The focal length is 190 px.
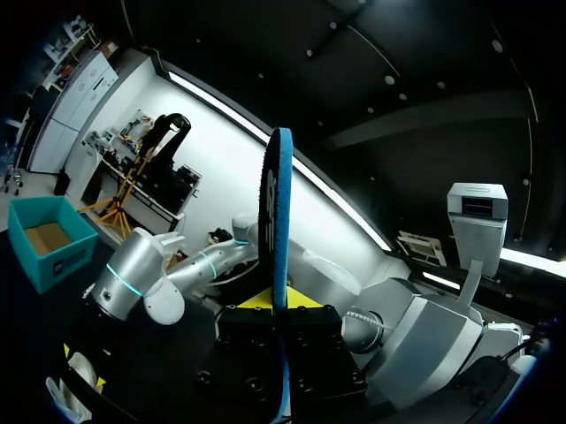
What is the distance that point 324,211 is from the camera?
3.713 metres

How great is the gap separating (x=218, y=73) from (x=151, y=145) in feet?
5.512

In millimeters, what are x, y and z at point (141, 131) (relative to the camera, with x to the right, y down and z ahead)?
(-2448, -1487, 2317)

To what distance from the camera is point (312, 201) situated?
3.599m

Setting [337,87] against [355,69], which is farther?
[337,87]

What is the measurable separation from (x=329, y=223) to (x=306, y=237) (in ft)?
1.941

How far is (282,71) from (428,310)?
312.7 cm

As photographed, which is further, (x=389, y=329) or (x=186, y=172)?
(x=186, y=172)

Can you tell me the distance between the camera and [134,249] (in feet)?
0.884

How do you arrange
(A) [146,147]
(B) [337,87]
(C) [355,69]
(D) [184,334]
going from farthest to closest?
1. (B) [337,87]
2. (A) [146,147]
3. (C) [355,69]
4. (D) [184,334]

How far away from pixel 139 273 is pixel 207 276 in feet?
0.645

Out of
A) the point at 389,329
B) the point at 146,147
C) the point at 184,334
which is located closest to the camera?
the point at 389,329

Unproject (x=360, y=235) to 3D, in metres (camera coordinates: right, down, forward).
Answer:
(1.863, 0.450, 4.142)

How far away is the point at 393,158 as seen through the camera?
97.20 inches

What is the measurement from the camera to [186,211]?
275.3 cm

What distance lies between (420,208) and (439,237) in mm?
736

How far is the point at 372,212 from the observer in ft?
11.975

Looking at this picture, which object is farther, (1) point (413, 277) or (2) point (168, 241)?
(1) point (413, 277)

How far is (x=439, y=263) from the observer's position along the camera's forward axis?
9.096ft

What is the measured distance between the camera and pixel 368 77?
1.519 metres

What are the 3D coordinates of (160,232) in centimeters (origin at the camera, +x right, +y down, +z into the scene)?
(-202.9, 27.4, 265.7)

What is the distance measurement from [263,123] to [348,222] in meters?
2.705

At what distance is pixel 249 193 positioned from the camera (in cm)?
312.3
